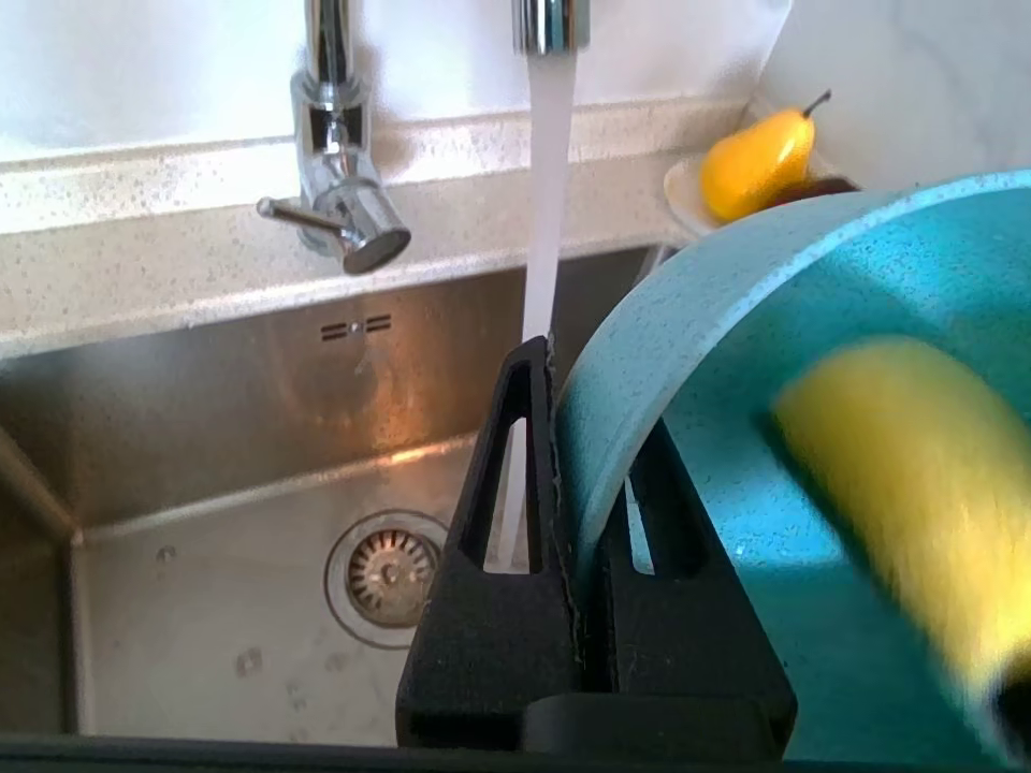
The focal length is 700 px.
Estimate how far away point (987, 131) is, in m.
0.45
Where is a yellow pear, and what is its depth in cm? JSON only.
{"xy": [756, 159], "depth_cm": 50.6}
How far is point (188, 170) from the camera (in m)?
0.45
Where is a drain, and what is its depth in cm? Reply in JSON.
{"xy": [385, 556], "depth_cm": 56.4}
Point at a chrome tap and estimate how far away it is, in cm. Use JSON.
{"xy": [346, 216], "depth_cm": 39.4}
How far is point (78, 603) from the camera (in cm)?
51.6
